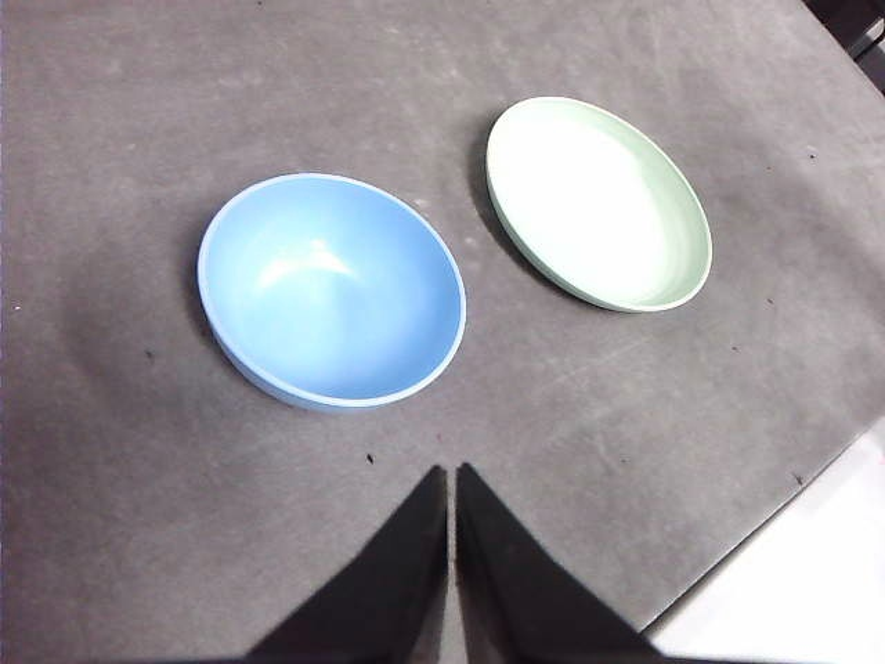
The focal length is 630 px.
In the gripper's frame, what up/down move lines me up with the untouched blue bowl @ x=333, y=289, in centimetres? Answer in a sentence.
It's 3.5 cm down.

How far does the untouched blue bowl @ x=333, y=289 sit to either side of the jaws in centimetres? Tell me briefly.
Looks like 7.1 cm to the left.

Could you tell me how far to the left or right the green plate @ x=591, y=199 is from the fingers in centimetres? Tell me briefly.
From here, 11.2 cm to the right.

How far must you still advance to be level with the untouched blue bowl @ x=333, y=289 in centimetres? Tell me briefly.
25.1 cm forward.

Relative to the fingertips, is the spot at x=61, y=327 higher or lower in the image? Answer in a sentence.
The spot at x=61, y=327 is higher in the image.

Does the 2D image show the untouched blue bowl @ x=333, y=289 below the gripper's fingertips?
No.

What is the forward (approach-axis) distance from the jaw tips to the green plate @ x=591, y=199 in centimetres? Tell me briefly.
Roughly 41.3 cm ahead of the tips.

